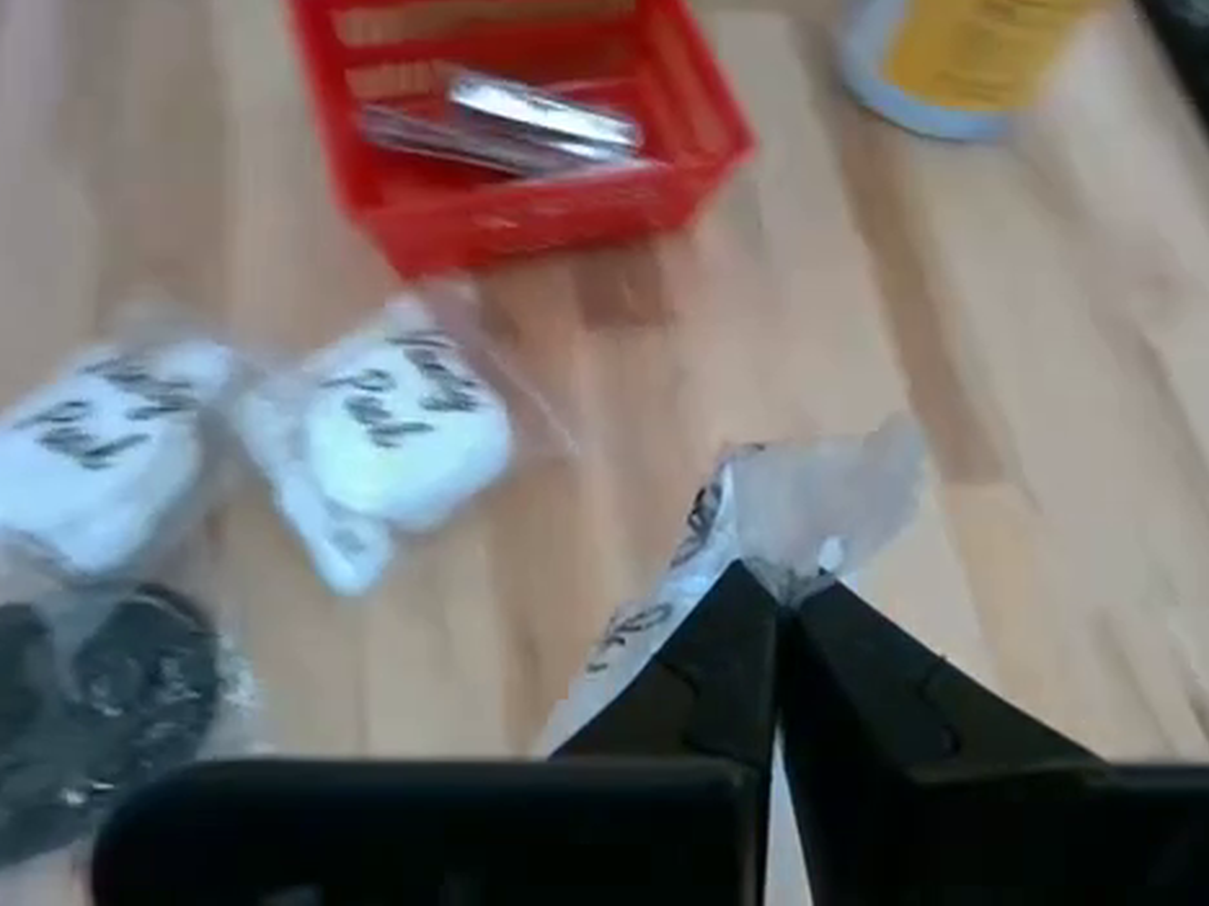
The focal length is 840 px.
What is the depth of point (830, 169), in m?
0.399
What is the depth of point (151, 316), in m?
0.307
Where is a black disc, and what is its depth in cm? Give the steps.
Pixel: (29, 713)
Endpoints: (13, 606), (63, 846)
Apparent size = √((63 − 13)² + (846 − 606)²) = 245 px
True size ≈ 7.3 cm
Distance from the camera = focal length × true size / apparent size = 840 × 7.3 / 245 = 25.0 cm
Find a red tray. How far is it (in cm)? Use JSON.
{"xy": [592, 37], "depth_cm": 37.1}
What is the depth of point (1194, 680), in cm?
32.2
